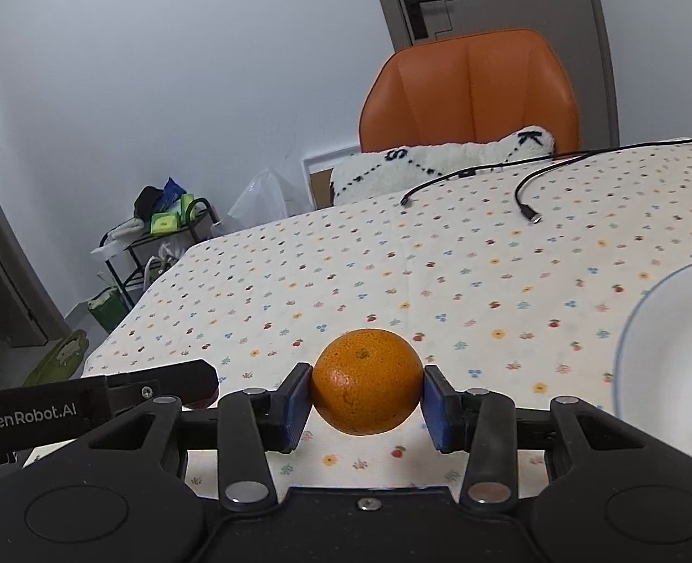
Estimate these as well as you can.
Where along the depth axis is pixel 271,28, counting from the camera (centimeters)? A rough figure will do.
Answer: 144
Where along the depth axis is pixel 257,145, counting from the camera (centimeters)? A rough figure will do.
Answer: 173
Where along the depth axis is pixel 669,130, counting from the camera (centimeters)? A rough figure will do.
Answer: 100
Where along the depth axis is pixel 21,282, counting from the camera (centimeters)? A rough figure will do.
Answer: 213
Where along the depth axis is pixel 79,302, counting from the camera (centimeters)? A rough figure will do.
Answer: 246
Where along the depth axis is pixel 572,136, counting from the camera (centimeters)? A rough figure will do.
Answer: 64
